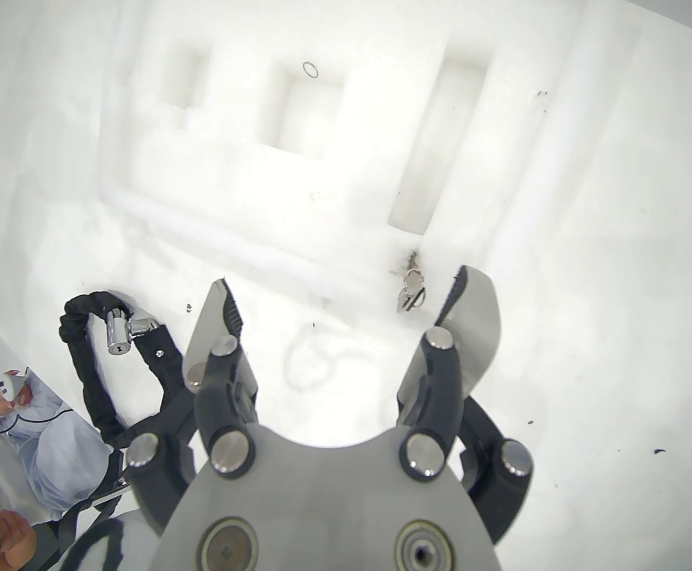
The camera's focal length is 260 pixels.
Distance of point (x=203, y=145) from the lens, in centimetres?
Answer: About 17.5 centimetres
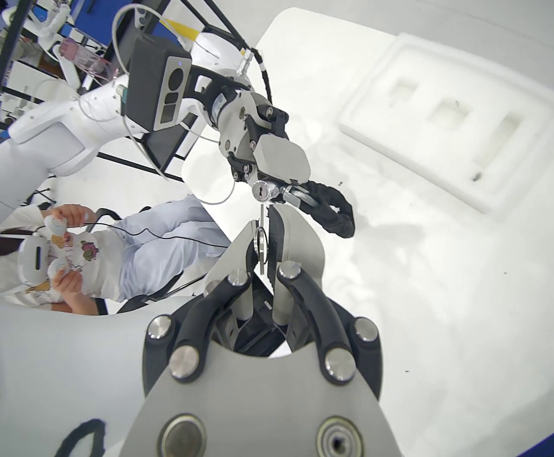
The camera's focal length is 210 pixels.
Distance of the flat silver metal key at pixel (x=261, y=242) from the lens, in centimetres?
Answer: About 11.1 centimetres
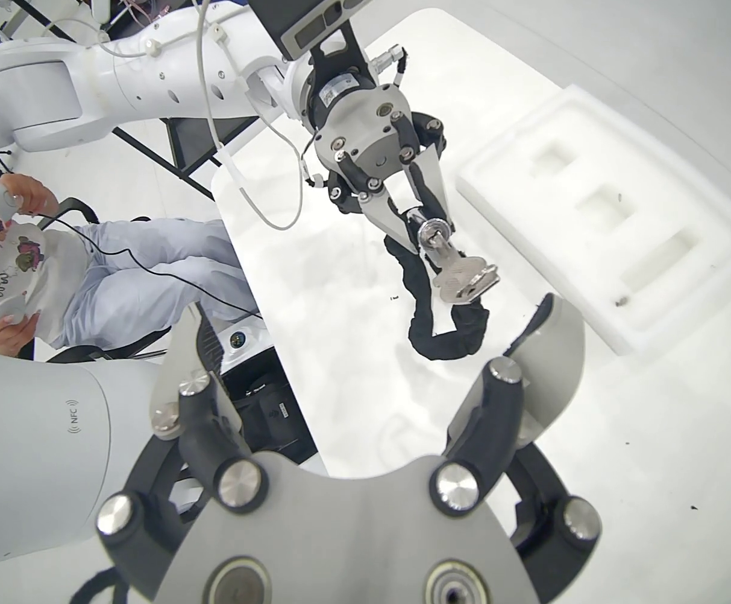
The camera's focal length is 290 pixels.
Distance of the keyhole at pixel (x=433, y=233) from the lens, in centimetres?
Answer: About 16.2 centimetres
